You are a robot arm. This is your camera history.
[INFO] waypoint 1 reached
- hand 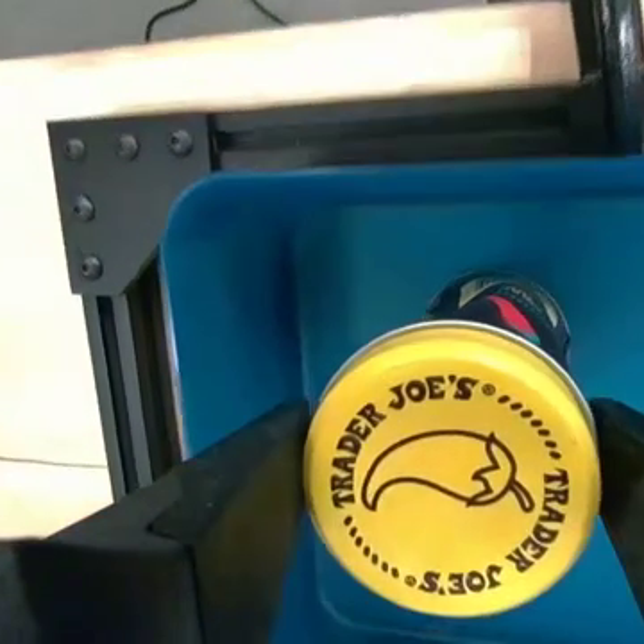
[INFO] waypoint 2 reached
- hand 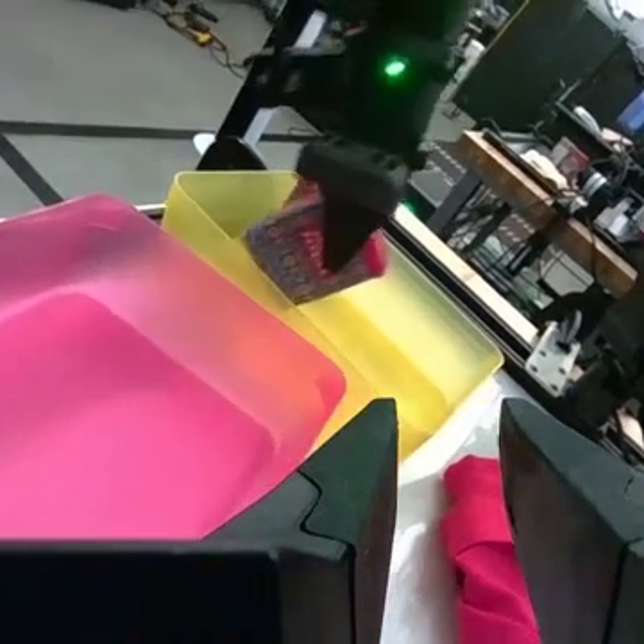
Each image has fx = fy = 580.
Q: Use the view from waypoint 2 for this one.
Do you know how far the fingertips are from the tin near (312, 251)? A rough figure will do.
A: 27 centimetres
